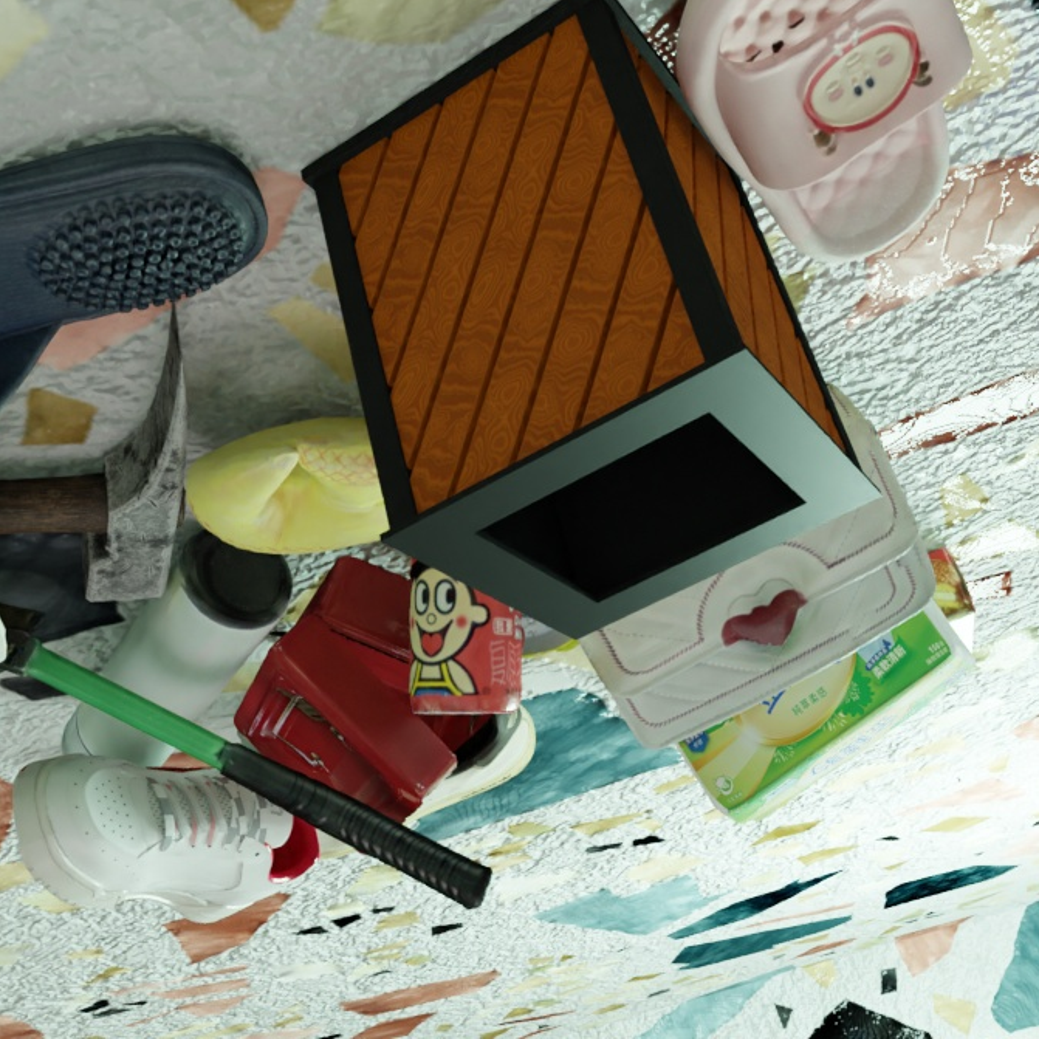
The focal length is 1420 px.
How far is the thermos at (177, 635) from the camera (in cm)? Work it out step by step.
Edges: (251, 551), (106, 757)
True size parallel to the image plane ≈ 14.8 cm
Apparent size = √((251 - 106)² + (757 - 551)²) = 252 px
Distance = focal length × true size / apparent size = 1420 × 14.8 / 252 = 83.4 cm
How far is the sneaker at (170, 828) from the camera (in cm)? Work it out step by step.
Edges: (13, 801), (295, 836)
True size parallel to the image plane ≈ 16.8 cm
Apparent size = √((295 - 13)² + (836 - 801)²) = 284 px
Distance = focal length × true size / apparent size = 1420 × 16.8 / 284 = 84.0 cm
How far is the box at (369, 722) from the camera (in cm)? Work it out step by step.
Edges: (303, 610), (517, 773)
True size parallel to the image plane ≈ 16.1 cm
Apparent size = √((517 - 303)² + (773 - 610)²) = 269 px
Distance = focal length × true size / apparent size = 1420 × 16.1 / 269 = 85.0 cm
